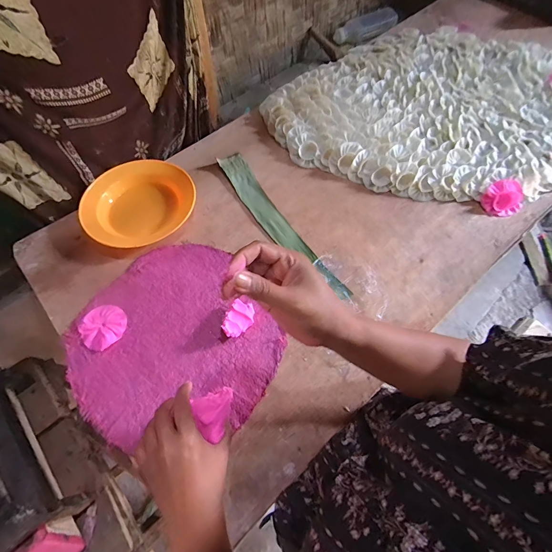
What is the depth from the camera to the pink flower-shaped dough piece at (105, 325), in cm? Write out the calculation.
Edges: (77, 327), (127, 327)
Actual span across the view ≈ 8.5 cm
Apparent span = 127 − 77 = 50 px
Focal length ≈ 330 px
Depth = focal length × actual span ÷ apparent span = 330 × 8.5 ÷ 50 = 56.1 cm
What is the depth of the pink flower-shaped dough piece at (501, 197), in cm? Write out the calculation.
Edges: (480, 197), (524, 197)
Actual span across the view ≈ 8.9 cm
Apparent span = 524 − 480 = 44 px
Depth = focal length × actual span ÷ apparent span = 330 × 8.9 ÷ 44 = 66.8 cm
